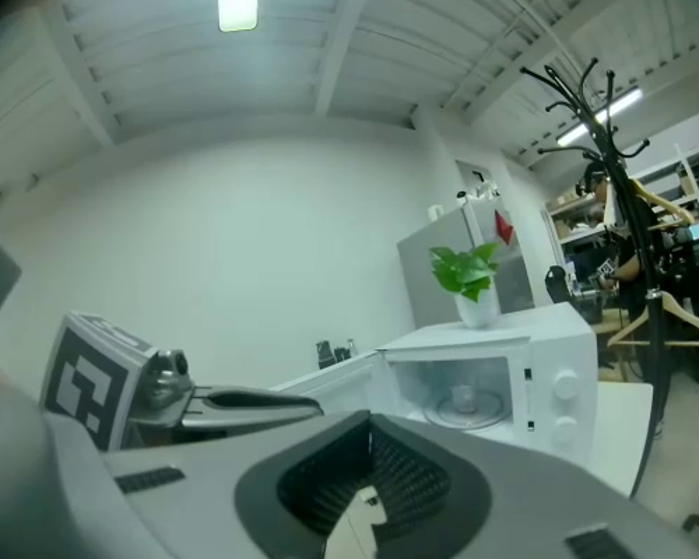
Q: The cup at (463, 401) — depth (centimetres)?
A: around 40.2 cm
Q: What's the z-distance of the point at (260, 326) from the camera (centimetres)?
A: around 102.1 cm
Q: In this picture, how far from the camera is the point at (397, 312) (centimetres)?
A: around 124.0 cm
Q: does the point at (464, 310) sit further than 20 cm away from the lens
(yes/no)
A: yes
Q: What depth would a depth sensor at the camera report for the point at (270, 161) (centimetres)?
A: around 125.5 cm
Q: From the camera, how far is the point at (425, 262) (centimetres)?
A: around 107.1 cm
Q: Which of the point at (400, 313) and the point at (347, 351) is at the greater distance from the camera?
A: the point at (400, 313)
